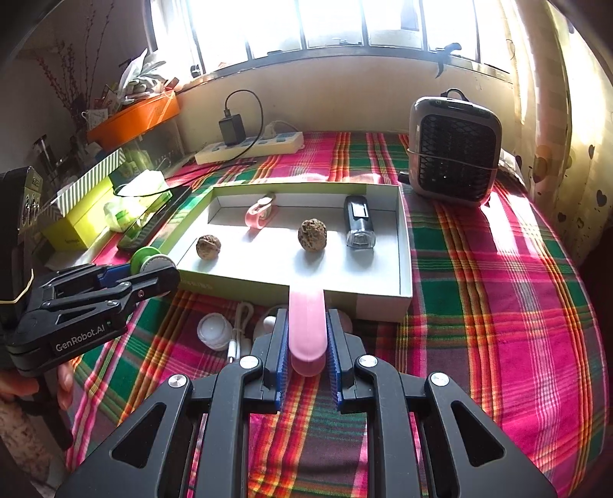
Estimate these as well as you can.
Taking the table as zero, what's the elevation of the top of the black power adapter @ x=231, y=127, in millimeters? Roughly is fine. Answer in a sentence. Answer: Its top is 90 mm up.
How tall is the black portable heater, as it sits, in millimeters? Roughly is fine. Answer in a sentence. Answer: Its top is 130 mm up.
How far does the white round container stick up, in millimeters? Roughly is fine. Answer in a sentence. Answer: It stands 17 mm high.
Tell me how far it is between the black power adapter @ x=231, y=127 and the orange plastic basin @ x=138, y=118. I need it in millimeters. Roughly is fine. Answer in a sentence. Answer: They're about 235 mm apart.
